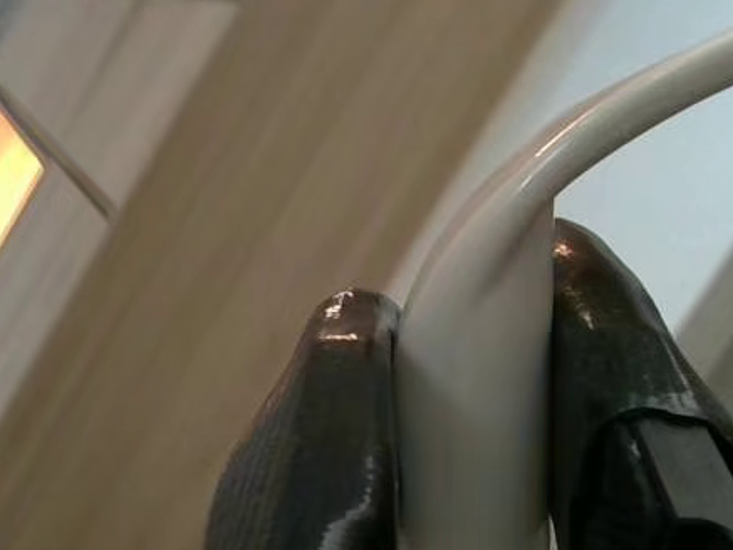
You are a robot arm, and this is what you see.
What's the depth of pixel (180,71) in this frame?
86.7 cm
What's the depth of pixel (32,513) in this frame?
85.8 cm
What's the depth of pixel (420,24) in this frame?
92.1 cm
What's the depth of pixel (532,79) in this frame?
96.4 cm
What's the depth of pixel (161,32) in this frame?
95.2 cm
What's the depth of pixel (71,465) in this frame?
86.4 cm
